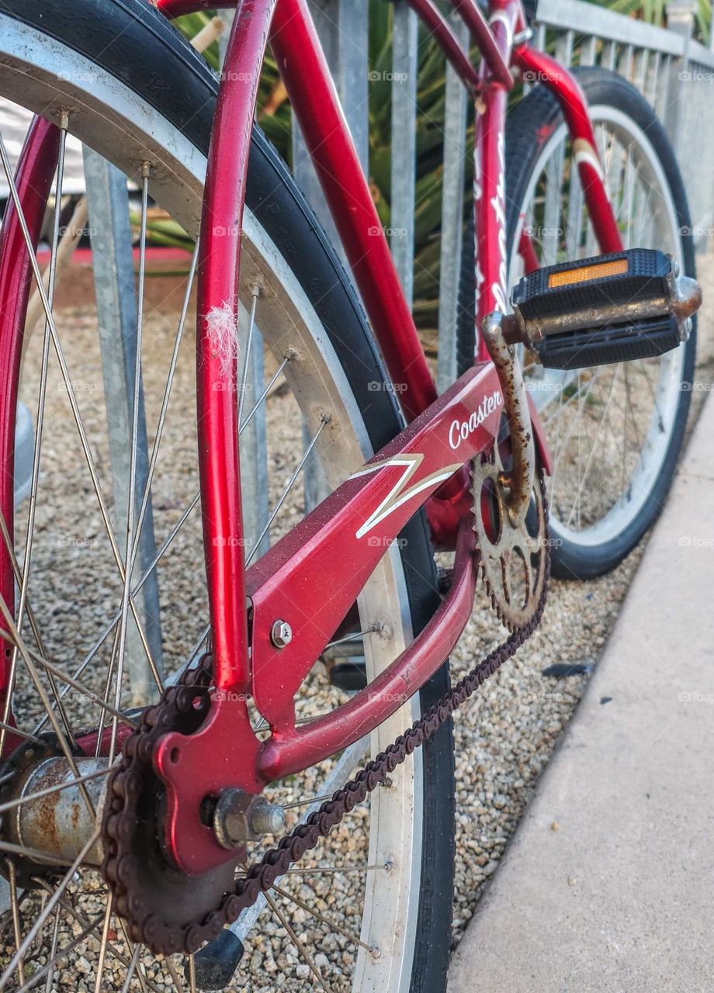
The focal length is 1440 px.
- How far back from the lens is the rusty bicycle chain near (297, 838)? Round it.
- Estimated at 1.0 m.
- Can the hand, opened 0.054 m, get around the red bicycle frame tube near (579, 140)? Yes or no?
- yes
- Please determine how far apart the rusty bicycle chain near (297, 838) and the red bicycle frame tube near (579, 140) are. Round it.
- Roughly 1.0 m.
